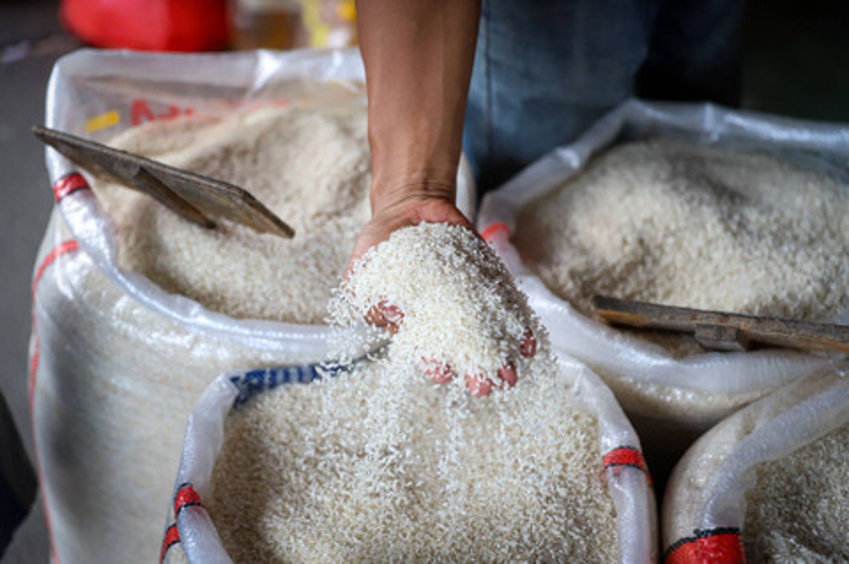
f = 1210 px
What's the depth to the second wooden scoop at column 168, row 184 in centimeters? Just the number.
108.1

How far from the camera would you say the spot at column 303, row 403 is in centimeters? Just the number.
102.7

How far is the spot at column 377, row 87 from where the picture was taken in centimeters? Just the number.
102.9

